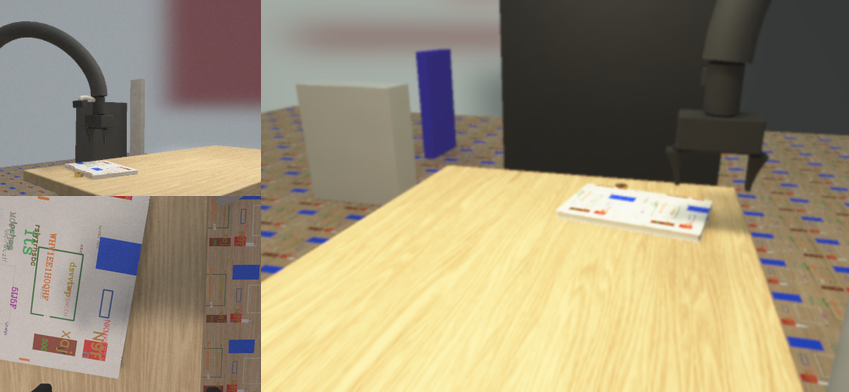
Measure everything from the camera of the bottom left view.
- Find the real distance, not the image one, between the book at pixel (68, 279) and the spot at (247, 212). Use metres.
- Approximately 0.935 metres.
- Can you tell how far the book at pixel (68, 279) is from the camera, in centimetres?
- Approximately 17.0 centimetres.
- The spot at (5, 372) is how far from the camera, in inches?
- Approximately 7.5 inches.
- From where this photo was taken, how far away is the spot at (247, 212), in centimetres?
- Approximately 90.6 centimetres.
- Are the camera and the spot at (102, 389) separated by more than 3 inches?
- Yes.
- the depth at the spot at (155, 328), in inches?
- Approximately 7.3 inches.
